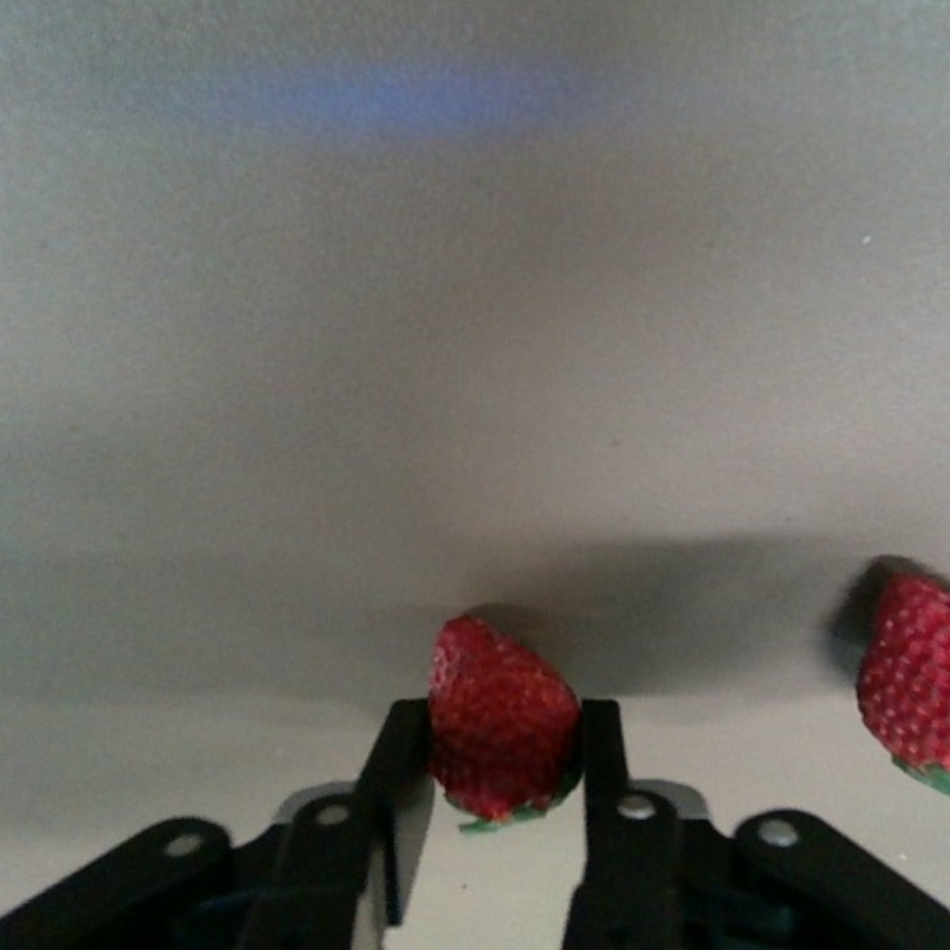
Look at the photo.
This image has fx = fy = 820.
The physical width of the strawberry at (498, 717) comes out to 2.7 cm.
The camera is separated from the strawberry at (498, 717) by 14.2 cm.
